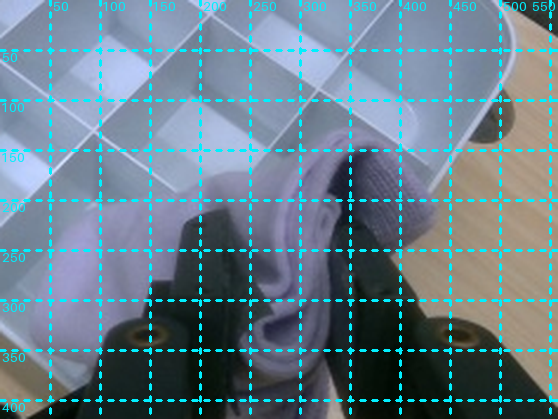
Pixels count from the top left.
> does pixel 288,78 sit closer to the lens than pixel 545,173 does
yes
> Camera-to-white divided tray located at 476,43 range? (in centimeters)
25.0 cm
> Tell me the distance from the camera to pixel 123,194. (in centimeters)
24.9 cm
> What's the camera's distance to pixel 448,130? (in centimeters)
25.2 cm
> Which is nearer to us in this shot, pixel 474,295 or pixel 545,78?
pixel 474,295
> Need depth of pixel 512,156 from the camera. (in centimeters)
31.1 cm
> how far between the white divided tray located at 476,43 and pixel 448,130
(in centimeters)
4.2 cm
